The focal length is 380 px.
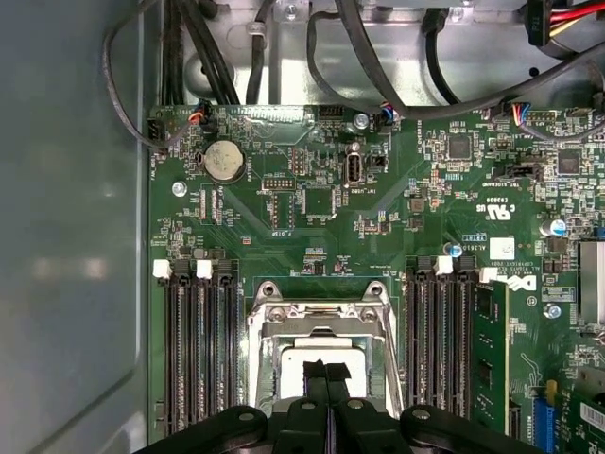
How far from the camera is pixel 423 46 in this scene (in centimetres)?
20.9

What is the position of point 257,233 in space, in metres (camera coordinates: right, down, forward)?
(-0.023, 0.001, 0.194)

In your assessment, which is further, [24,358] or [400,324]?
[400,324]

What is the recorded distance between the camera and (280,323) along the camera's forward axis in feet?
0.60

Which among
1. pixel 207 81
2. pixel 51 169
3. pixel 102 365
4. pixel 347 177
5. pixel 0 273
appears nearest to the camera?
pixel 0 273

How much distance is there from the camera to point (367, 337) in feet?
0.62

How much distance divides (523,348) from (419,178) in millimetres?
105

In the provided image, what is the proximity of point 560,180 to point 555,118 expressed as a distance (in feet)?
0.11

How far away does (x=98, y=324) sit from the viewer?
0.15 m

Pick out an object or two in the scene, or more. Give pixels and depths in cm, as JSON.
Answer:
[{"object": "cpu", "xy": [287, 374], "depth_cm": 18.5}, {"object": "socket", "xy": [259, 351], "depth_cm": 18.4}]

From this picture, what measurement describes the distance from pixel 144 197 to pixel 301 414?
13.9cm

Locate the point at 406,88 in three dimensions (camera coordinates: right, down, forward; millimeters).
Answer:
(58, -81, 210)

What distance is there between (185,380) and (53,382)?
76 mm

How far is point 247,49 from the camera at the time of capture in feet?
0.70

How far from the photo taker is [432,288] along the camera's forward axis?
191 mm

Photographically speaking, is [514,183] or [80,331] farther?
[514,183]

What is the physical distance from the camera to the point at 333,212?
0.20 meters

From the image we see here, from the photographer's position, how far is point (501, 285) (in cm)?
16.4
